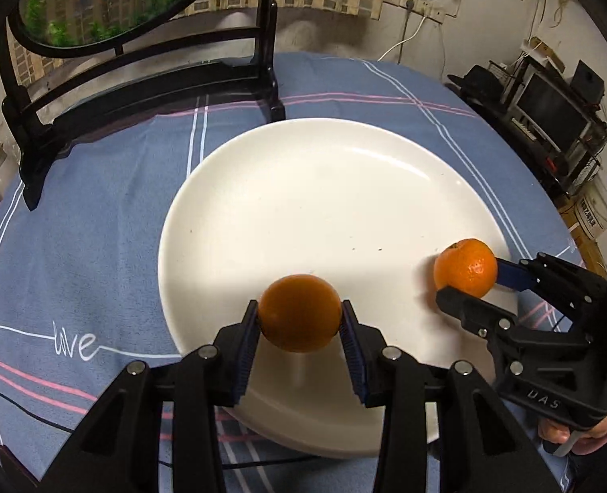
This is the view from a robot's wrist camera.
Checking: how far is the surface at column 323, row 80 from my camera right now?
305 millimeters
Distance from the surface at column 489, row 368 to the surface at column 323, row 80?
389 millimeters
Estimate depth: the surface at column 434, row 320.
147 millimeters
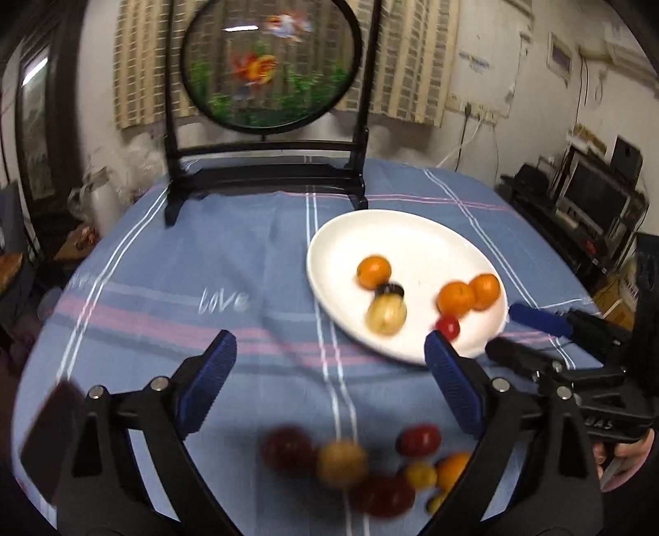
Checking: how far is the surface at column 484, row 131 from my camera right now?
979 millimeters
Distance from the surface at column 393, row 412 to the surface at column 491, row 129?
1366 millimeters
Estimate depth: the surface at column 337, row 354.
226 millimeters
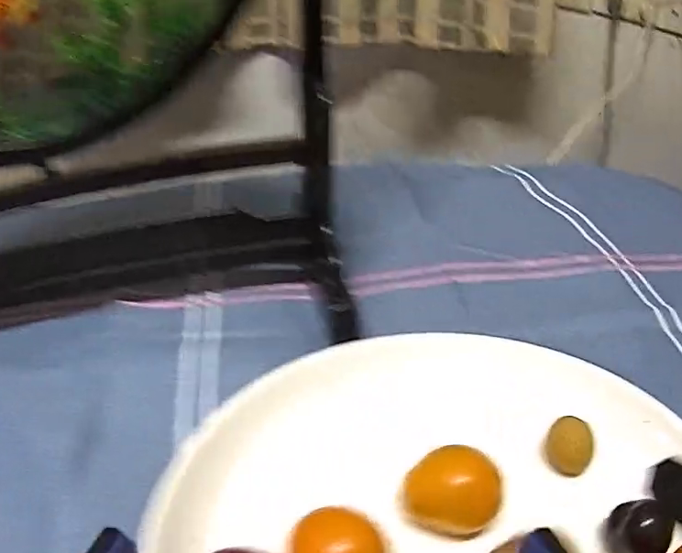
Checking: how far is the surface at column 566, row 161 from my camera right now?
1044 millimeters
Distance from the surface at column 446, row 513 to the surface at column 643, row 100?
1130 millimeters
Estimate depth: the surface at column 395, row 6.
859 millimeters
